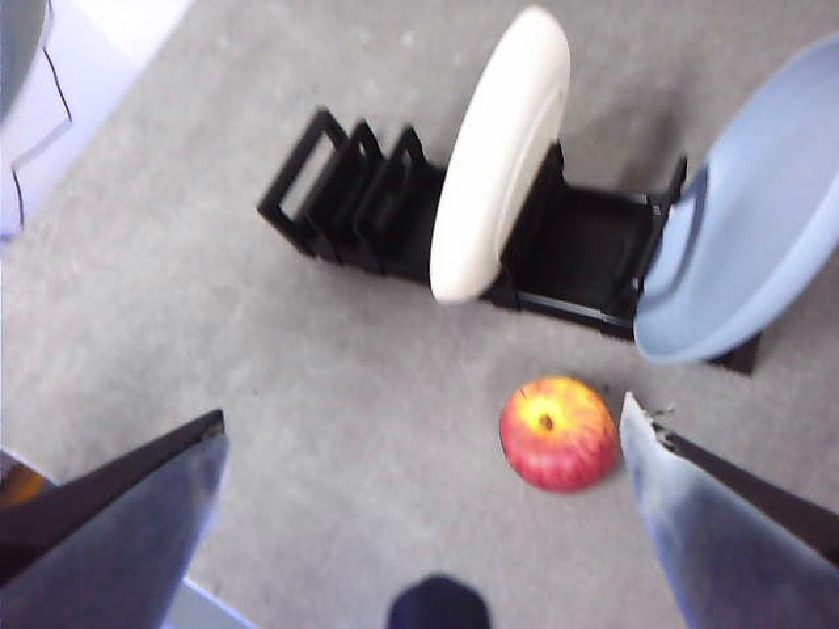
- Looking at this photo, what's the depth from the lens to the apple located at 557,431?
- The apple located at 557,431 sits about 35.8 centimetres away.
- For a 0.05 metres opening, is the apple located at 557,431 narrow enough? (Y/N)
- N
